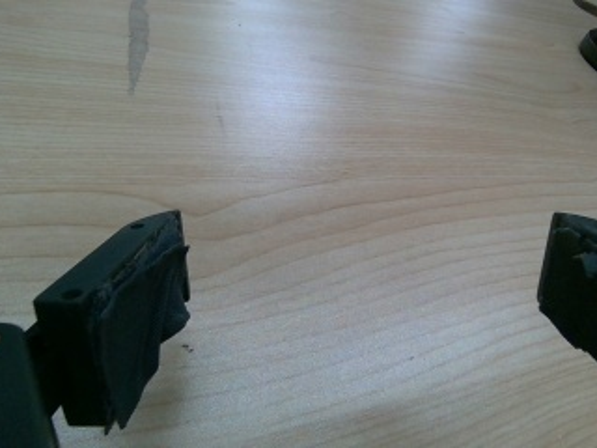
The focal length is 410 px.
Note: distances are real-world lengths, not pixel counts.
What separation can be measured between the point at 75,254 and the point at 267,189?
6.8 centimetres

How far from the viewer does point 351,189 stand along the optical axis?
0.167 metres

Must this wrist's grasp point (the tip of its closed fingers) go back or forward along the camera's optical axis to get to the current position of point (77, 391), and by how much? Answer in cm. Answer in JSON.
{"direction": "back", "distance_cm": 4.5}

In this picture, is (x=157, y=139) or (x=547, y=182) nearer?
(x=157, y=139)

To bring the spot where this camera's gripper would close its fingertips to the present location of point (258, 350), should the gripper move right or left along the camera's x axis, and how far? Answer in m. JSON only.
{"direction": "left", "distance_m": 0.028}

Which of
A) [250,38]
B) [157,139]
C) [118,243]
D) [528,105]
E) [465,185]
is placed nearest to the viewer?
[118,243]

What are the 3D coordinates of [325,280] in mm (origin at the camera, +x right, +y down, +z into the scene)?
(9, 19, 136)

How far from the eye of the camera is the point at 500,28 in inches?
12.89

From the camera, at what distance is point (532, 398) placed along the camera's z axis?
124mm

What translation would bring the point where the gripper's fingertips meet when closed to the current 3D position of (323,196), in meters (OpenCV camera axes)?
(-0.007, -0.017, 0.049)

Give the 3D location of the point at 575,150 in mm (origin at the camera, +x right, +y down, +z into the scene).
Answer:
(164, -44, 229)

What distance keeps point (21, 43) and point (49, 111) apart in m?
0.047

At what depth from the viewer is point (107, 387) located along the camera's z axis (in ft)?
0.218

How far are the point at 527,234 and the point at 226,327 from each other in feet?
0.446

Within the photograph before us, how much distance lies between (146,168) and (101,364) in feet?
0.324

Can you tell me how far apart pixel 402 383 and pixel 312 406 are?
0.029 m

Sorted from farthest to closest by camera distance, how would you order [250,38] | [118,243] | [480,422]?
[250,38] → [480,422] → [118,243]

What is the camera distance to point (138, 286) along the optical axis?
74 mm

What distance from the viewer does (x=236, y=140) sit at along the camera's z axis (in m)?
0.170

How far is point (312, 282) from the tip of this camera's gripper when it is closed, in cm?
3.0

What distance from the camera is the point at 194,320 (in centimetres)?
11.9

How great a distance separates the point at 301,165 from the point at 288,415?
98 millimetres

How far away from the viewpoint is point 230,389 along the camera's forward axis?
0.109 metres

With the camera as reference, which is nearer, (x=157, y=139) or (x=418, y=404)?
(x=418, y=404)

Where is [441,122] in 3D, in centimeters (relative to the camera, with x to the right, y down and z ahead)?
(7.7, -5.5, 21.4)

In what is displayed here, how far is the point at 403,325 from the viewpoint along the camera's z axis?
0.431 ft

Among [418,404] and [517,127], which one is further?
[517,127]
